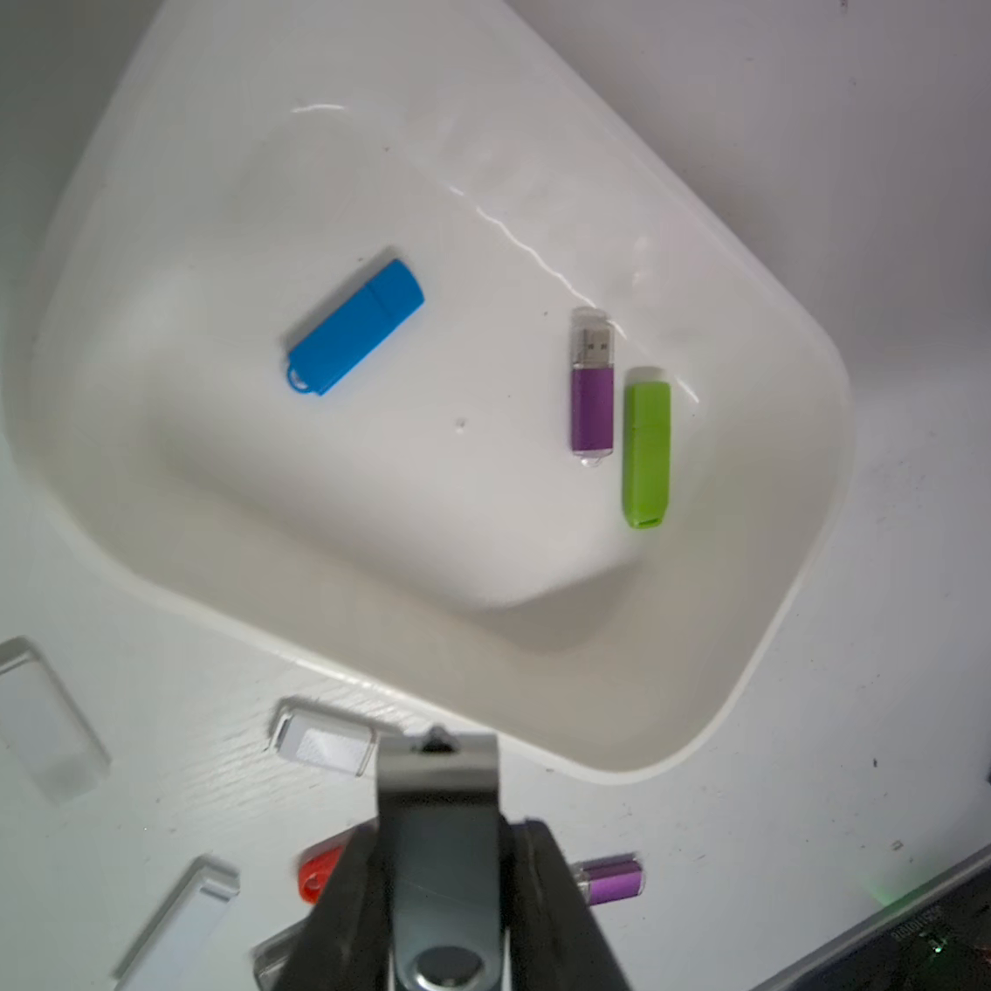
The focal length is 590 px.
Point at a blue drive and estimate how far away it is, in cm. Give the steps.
Position in the image: (351, 333)
Opposite edges: (291, 386), (413, 276)
Span in pixels = sqrt((413 - 291)^2 + (386 - 276)^2) = 164 px
Actual span: about 5.6 cm
Depth = focal length * actual span / span in pixels = 590 * 5.6 / 164 = 20.1 cm
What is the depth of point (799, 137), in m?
0.248
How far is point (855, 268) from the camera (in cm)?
27.1
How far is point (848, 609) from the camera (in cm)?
31.7
